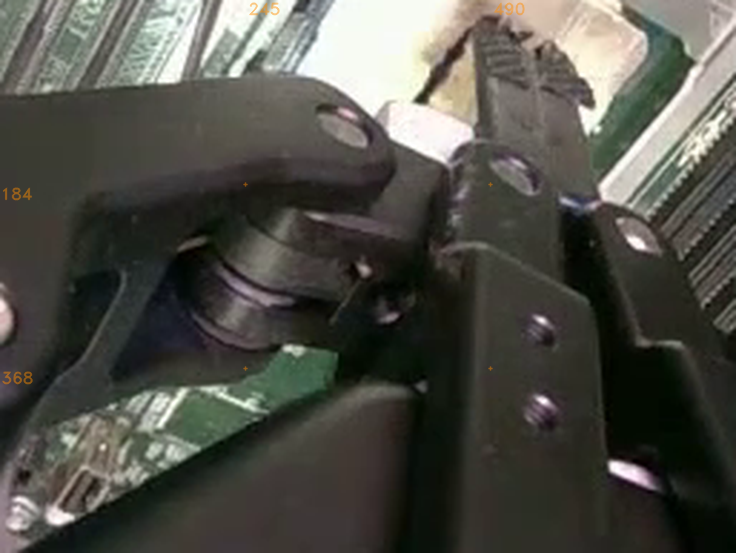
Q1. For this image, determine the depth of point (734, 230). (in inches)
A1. Approximately 7.4 inches.

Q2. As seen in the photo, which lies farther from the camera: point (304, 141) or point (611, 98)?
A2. Point (611, 98) is farther.

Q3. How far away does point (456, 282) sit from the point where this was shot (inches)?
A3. Approximately 3.8 inches.

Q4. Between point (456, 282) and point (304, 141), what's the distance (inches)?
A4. 0.8 inches

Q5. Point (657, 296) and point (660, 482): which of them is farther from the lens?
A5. Point (657, 296), it's more distant.

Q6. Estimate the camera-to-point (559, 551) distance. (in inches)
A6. I'd estimate 2.8 inches.

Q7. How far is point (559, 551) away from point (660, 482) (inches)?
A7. Around 1.0 inches.

